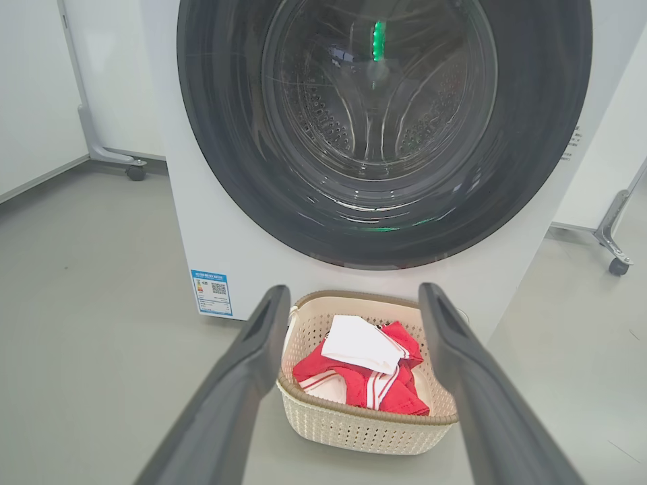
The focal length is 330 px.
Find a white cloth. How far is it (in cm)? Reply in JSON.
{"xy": [358, 345], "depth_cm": 50.9}
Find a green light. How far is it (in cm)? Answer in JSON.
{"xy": [379, 27], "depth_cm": 41.9}
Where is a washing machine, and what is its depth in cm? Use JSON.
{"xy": [379, 123], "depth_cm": 48.9}
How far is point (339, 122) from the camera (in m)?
0.496
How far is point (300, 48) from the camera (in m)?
0.441
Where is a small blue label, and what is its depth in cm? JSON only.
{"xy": [209, 281], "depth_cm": 60.3}
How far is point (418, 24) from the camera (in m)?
0.404
